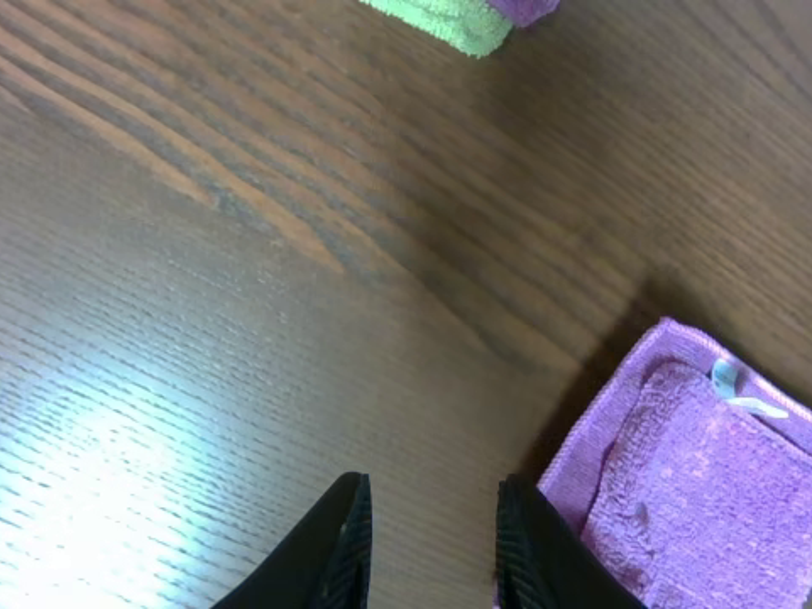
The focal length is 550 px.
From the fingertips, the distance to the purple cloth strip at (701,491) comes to 0.214 m.
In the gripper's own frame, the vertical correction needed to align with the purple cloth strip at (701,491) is 0.120 m down.
